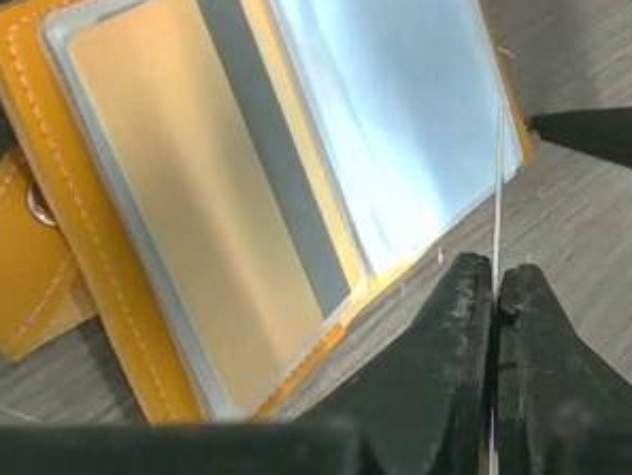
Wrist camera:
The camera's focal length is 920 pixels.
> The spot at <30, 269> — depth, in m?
0.178m
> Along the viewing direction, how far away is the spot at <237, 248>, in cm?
20.5cm
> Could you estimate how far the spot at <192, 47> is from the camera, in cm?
19.7cm
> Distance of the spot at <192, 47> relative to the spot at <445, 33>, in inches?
3.5in
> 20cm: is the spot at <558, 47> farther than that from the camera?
yes
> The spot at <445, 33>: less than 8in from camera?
no
